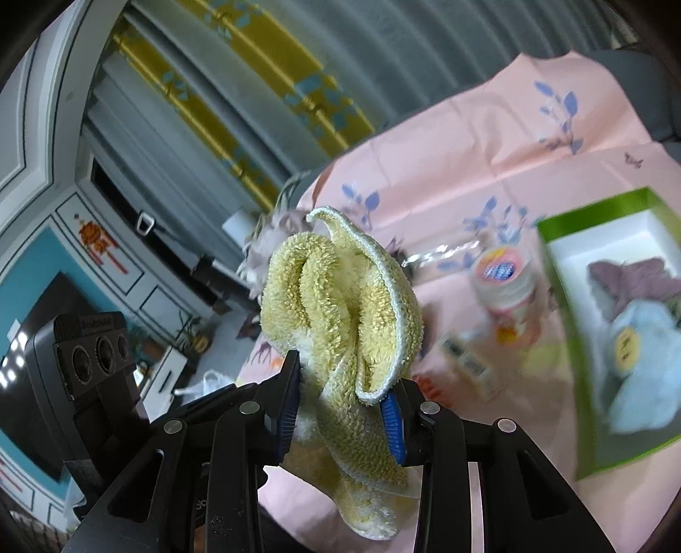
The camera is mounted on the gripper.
How far is point (120,219) from where the picture was taken?
A. 997 mm
B. 1828 mm
B
How far is point (436,270) from where the picture was taken?
A. 414 mm
B. 228 mm
A
How far is point (338,186) from where the picture was taken?
A. 688 mm
B. 380 mm
C. 1245 mm
A
How far is point (558,356) from where the picture was taken?
A. 190 mm
B. 101 mm
A
How far is point (198,366) from where the picture was taken?
A. 2026 mm
B. 1259 mm
A
How far is point (141,158) from where the picture was taken?
A. 1218 mm
B. 167 mm
C. 629 mm
D. 324 mm
A
is point (314,429) closer than 60 mm to the camera
A. No
B. Yes
A
What's the as-the-crow-flies distance from point (198,366) to point (436,270)?
A. 3274 mm
B. 6957 mm
C. 4773 mm
D. 2247 mm
D
